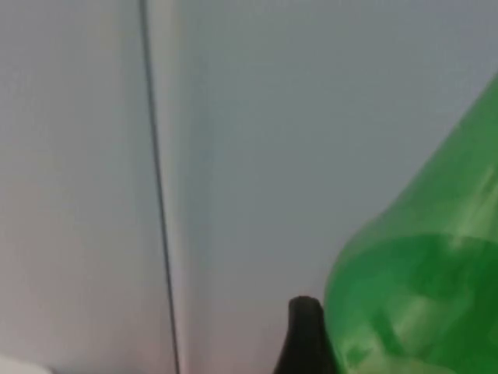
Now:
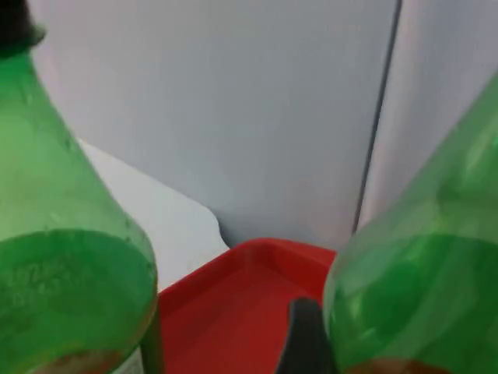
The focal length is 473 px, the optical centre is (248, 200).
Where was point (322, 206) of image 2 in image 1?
[138, 346]
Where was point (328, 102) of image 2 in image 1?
[117, 275]
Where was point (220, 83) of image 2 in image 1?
[15, 267]
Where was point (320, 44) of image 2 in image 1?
[96, 237]
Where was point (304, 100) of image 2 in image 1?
[96, 274]
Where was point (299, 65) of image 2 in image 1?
[83, 251]
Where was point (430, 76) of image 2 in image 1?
[187, 255]
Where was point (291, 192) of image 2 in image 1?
[108, 339]
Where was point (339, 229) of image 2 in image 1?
[157, 360]
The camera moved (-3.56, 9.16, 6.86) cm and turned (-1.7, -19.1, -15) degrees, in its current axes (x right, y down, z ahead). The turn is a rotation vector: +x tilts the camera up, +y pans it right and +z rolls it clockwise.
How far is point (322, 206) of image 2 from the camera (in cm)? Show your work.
Match in image 1: (138, 346)
Lens distortion: small
With the camera's turn undone = (138, 346) rotated by (1.7, 19.1, 15) degrees = (265, 315)
Parallax in y = 315 - 206 = 109 px
Pixels from centre = 315 - 200 = 115 px
Depth = (focal length × move down - pixels from centre × move ahead) / parallax = (473 × 9.16 - 115 × 6.86) / 109 = (4332.68 - 788.9) / 109 = 3543.78 / 109 = 32.5 cm
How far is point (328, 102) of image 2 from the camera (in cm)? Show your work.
Match in image 1: (117, 275)
Lens distortion: small
With the camera's turn undone = (117, 275) rotated by (1.7, 19.1, 15) degrees = (264, 243)
Parallax in y = 243 - 102 = 141 px
Pixels from centre = 243 - 200 = 43 px
Depth = (focal length × move down - pixels from centre × move ahead) / parallax = (473 × 9.16 - 43 × 6.86) / 141 = (4332.68 - 294.98) / 141 = 4037.7 / 141 = 28.6 cm
